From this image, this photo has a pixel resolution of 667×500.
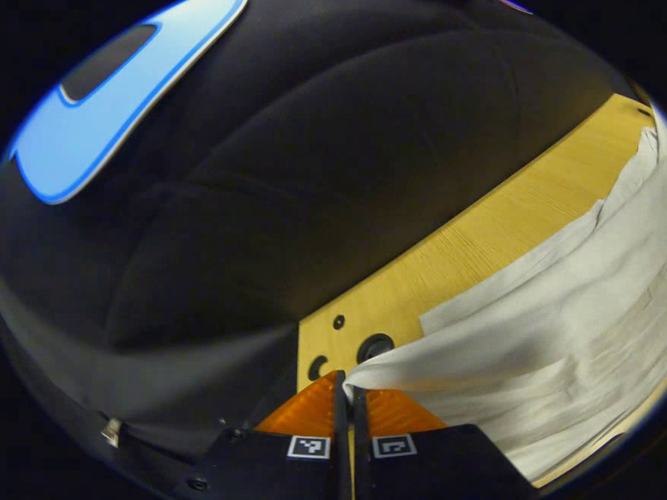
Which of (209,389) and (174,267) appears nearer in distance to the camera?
(174,267)

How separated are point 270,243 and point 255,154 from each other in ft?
0.366

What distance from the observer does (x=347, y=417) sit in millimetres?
82

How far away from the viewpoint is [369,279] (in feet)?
1.194

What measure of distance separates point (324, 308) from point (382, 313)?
0.120m

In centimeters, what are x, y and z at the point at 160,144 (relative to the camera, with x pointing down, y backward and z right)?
(-10.0, -14.3, -14.2)

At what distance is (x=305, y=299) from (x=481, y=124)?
0.353 m

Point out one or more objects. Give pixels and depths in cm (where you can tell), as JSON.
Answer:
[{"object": "bench", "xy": [468, 247], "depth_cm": 27.2}, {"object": "white trousers", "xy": [574, 326]}]

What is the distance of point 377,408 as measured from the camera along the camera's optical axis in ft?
0.292

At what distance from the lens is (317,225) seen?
25.5 cm

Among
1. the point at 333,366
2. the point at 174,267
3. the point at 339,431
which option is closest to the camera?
the point at 339,431

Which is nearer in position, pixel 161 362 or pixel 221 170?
pixel 221 170

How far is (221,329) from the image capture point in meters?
0.347

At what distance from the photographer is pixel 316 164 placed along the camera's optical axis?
0.660 feet

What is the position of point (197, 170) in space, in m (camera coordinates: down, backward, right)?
(-0.078, -0.172, -0.115)

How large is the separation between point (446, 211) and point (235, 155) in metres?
0.257

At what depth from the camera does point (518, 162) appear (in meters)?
0.248

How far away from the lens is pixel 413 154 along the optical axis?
0.702ft
